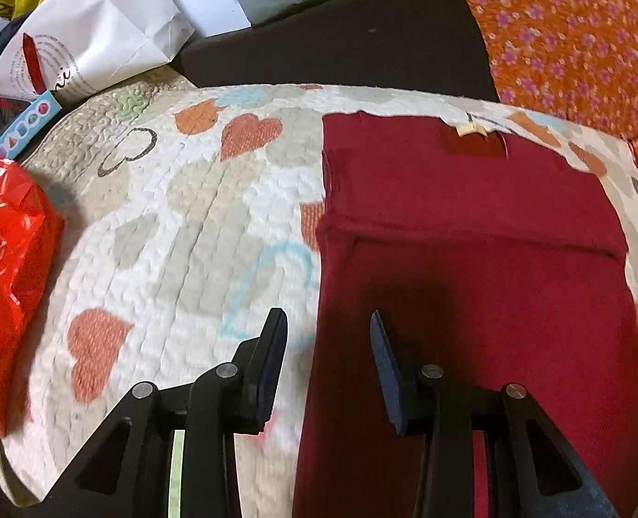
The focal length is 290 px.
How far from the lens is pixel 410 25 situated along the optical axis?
1.111 ft

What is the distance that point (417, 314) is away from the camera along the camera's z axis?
196 mm

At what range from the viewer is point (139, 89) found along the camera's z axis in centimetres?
42.1

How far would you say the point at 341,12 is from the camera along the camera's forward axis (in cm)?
34.7

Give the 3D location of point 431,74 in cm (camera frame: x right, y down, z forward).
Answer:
(19.6, -32.4, 40.0)

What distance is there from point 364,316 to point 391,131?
230mm

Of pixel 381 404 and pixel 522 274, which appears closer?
pixel 381 404

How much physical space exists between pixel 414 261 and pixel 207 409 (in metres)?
0.193

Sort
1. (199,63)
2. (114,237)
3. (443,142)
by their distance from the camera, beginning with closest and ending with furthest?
1. (114,237)
2. (443,142)
3. (199,63)

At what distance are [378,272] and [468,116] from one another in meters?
0.324

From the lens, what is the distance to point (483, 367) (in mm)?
169

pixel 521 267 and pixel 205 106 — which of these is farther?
pixel 205 106

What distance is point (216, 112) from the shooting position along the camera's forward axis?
381 mm

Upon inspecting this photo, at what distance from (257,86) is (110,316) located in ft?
1.433

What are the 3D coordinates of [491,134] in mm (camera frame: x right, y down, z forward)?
(238, -170, 316)

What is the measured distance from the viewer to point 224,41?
1.362ft

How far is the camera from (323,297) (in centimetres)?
20.8

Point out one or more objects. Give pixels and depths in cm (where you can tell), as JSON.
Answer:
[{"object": "tan neck label", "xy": [470, 130], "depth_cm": 31.2}, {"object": "dark cushion", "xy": [354, 49], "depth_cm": 39.4}, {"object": "dark red garment", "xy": [470, 244], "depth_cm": 22.5}, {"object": "orange floral cloth", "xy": [586, 49]}, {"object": "quilted heart-pattern mat", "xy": [168, 225], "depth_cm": 26.7}]
